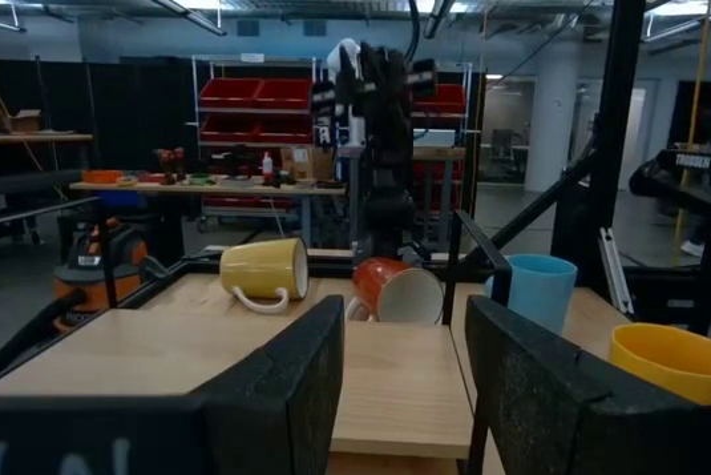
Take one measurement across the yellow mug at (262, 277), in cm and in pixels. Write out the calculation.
Actual span ≈ 13.2 cm
Edges: (222, 282), (307, 273)
Span in pixels = √((307 - 222)² + (282 - 273)²) = 85 px
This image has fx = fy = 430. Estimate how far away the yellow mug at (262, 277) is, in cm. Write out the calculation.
Distance from the camera = focal length · actual span / span in pixels = 430 · 13.2 / 85 = 66.8 cm
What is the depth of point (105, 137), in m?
3.668
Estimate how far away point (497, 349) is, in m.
0.086
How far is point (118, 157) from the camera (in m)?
3.680
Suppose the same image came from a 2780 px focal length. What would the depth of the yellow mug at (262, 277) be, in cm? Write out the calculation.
Distance from the camera = focal length · actual span / span in pixels = 2780 · 13.2 / 85 = 431.7 cm
